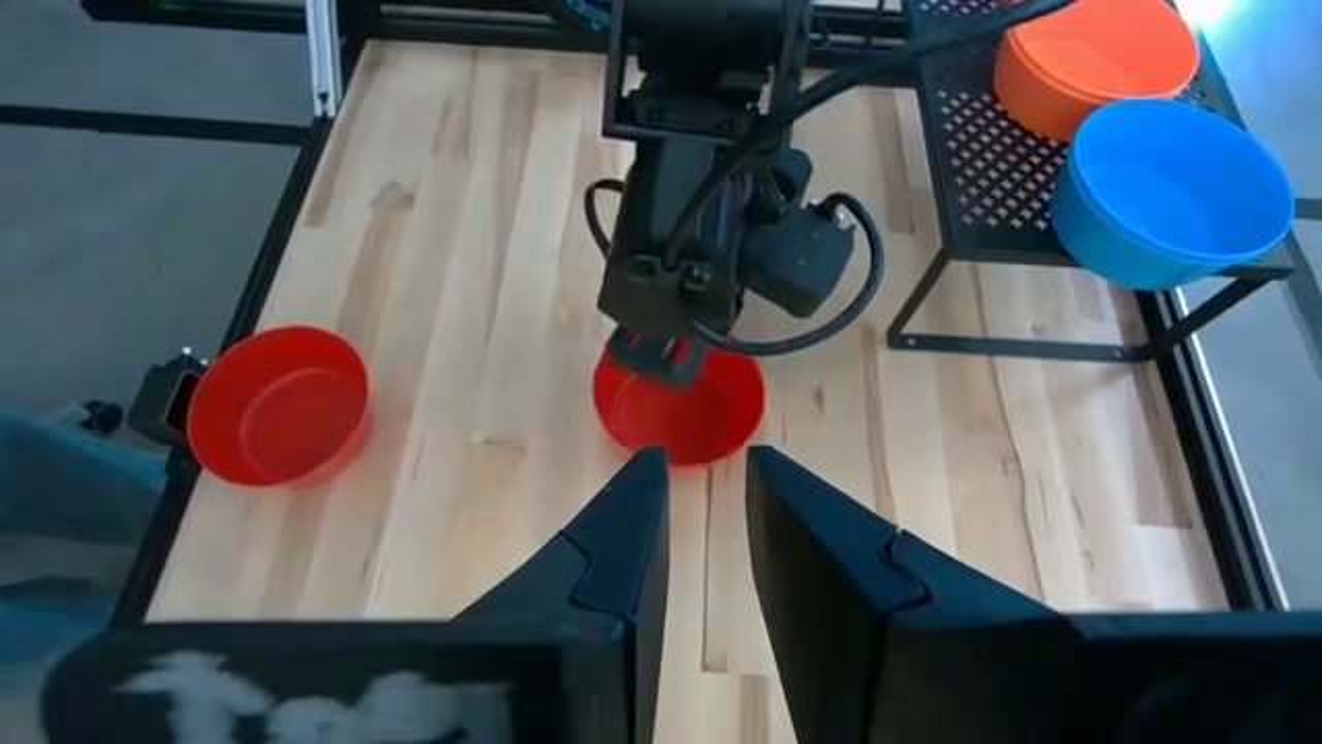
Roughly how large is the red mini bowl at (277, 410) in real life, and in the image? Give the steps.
Physical span ≈ 11.0 cm
Edge pixels: (277, 329), (277, 484)
Span in pixels = 484 - 329 = 155 px
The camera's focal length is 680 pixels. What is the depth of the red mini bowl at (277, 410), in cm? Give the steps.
Depth = focal length * physical span / span in pixels = 680 * 11.0 / 155 = 48.3 cm
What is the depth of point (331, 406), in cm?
49.4
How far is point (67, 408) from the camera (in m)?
1.366
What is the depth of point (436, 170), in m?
0.606
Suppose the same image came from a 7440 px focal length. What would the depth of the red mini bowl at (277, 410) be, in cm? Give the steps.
Depth = focal length * physical span / span in pixels = 7440 * 11.0 / 155 = 528.0 cm
